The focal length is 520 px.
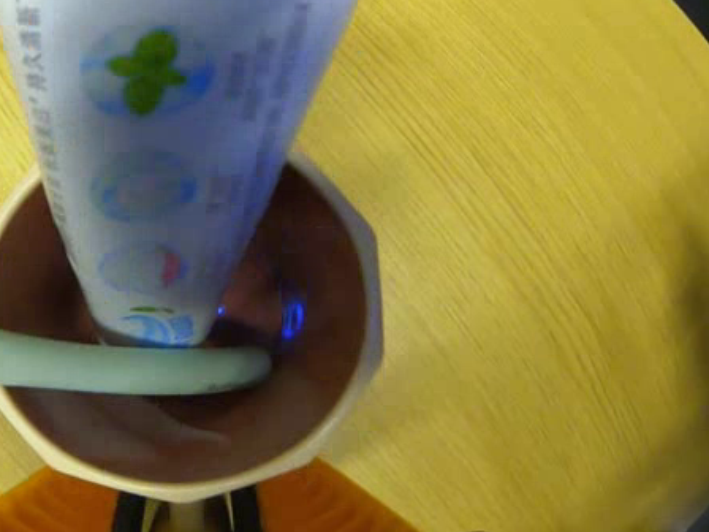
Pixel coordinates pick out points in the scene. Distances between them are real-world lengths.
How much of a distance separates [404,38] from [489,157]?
3.44 inches

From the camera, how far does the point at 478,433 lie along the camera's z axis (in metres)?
0.27

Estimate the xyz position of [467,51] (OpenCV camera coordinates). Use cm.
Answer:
(7.5, -13.8, 27.1)

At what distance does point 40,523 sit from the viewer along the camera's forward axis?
0.240 ft

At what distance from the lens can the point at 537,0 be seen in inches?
11.53

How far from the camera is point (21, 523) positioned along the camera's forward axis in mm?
71

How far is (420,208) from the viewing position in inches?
10.15

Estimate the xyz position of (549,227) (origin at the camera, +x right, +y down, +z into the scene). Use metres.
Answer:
(0.118, -0.023, 0.286)

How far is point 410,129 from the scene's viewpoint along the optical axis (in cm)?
25.7

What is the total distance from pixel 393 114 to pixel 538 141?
0.320ft

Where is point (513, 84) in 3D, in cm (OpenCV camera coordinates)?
(10.3, -11.8, 28.1)

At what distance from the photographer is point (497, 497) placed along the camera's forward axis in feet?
0.93

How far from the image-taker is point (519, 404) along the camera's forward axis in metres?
0.28

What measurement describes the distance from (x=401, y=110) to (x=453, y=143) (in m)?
0.04

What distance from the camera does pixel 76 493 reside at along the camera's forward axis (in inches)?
3.41
